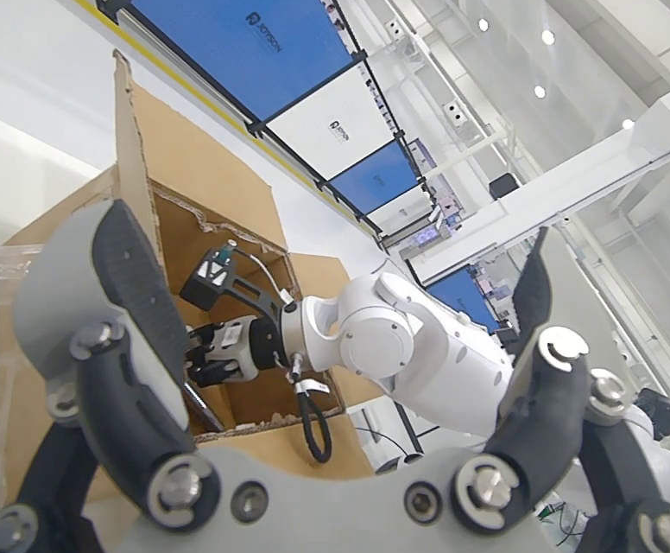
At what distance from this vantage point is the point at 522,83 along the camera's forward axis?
652.5 centimetres

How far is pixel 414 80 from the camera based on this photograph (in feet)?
21.98

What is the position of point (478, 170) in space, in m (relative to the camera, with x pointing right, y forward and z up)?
(2.437, 6.779, 1.776)

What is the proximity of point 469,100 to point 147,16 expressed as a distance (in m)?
6.01

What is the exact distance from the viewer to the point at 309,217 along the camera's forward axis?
373.8 centimetres

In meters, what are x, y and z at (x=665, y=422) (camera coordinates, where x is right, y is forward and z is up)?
(1.373, 1.742, -0.617)

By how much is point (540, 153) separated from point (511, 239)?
1704 millimetres

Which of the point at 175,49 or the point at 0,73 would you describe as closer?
the point at 0,73

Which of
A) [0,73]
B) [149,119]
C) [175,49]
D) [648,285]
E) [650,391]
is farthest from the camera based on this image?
[648,285]

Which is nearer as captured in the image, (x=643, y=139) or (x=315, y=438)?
(x=315, y=438)

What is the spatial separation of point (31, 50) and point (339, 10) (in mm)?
1961

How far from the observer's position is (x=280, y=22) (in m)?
2.54

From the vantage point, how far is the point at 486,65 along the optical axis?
673.0cm

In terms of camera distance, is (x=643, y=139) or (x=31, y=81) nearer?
(x=31, y=81)

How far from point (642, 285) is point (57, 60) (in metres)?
7.71

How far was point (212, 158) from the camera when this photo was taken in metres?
0.51

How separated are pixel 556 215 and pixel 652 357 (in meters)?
2.71

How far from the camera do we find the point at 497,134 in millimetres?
6613

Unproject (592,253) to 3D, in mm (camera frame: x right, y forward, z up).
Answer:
(4223, 6683, 359)

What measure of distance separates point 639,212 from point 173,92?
22.356ft

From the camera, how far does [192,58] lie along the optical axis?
2.53 metres

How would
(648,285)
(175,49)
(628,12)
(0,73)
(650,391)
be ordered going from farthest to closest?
(648,285)
(628,12)
(175,49)
(650,391)
(0,73)

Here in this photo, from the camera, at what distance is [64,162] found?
508mm
